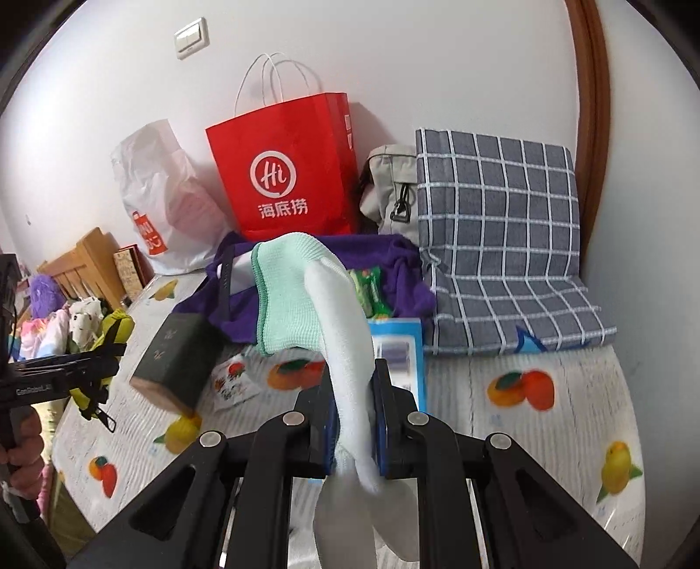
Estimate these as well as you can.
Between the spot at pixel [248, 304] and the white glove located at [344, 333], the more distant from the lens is the spot at pixel [248, 304].
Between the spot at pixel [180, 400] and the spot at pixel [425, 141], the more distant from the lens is the spot at pixel [425, 141].
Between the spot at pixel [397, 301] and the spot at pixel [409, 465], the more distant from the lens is the spot at pixel [397, 301].
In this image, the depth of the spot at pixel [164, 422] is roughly 25.4 centimeters.
